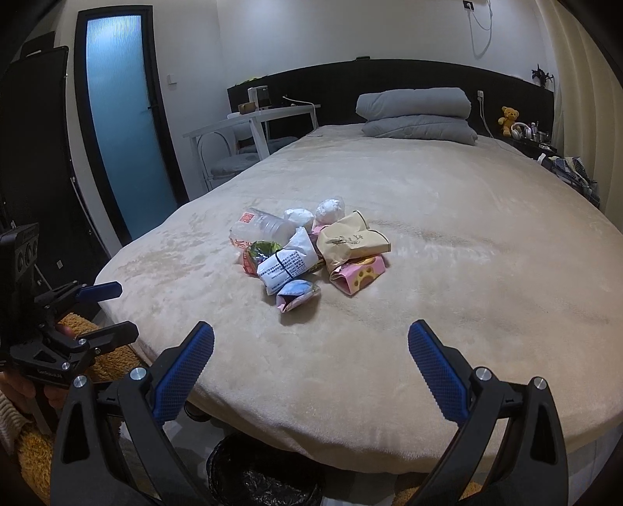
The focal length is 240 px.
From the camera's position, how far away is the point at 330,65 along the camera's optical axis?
148.6cm

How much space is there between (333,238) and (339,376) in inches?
6.28

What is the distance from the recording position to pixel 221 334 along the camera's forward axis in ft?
0.86

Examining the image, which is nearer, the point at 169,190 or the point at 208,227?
the point at 208,227

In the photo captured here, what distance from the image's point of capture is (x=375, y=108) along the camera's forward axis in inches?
44.84

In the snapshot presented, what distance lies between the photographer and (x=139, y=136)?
1.21 m

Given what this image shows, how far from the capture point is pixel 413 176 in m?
0.56

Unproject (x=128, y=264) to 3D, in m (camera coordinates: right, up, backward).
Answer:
(-0.385, -0.013, -0.407)

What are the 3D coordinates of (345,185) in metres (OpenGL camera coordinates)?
(0.088, 0.176, -0.552)

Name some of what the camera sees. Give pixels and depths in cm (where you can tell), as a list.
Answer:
- brown paper bag [351, 239]: 29.8 cm
- black-lined bin [264, 478]

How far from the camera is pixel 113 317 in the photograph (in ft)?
1.01

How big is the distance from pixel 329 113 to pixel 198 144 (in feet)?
3.59

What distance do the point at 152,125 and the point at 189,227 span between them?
1472 millimetres

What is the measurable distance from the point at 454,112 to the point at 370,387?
1397mm

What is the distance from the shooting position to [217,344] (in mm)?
251

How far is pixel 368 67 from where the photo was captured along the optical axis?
1.40 m

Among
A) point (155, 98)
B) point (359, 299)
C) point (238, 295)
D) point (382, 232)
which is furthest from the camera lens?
point (155, 98)

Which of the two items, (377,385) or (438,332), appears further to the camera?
(438,332)
